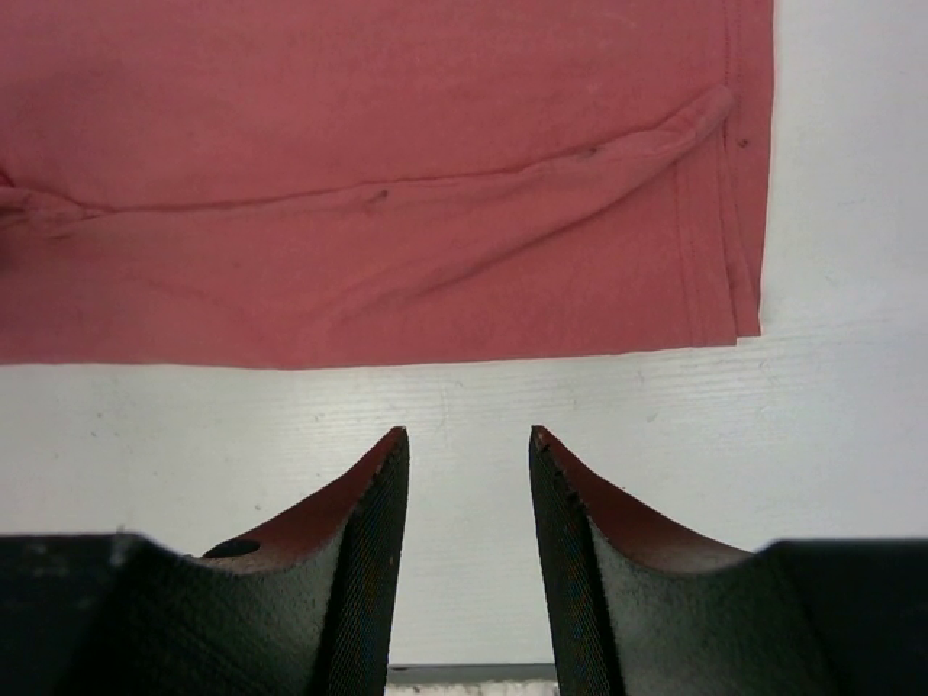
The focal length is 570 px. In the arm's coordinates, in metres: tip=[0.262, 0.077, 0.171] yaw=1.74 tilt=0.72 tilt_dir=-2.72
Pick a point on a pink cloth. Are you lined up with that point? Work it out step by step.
Pink cloth: at (279, 181)
Going straight down, the gripper lands at: (537, 337)
Offset right in the picture ≈ -0.142 m
Offset up in the picture ≈ 0.083 m
Picture right, in the arm's axes = (cos(yaw), sin(yaw)) = (cos(1.74), sin(1.74)) = (-0.168, 0.986)
Picture up, in the arm's axes = (-sin(yaw), cos(yaw)) = (-0.986, -0.168)
Move = offset right × picture right + offset up × picture up = -0.142 × (-0.168, 0.986) + 0.083 × (-0.986, -0.168) = (-0.058, -0.154) m
Target = tip + move = (0.262, 0.077) + (-0.058, -0.154) = (0.204, -0.077) m
Length of the move = √((-0.058)² + (-0.154)²) = 0.165 m
Lined up (within 0.02 m)? 0.165 ≥ 0.02, so no
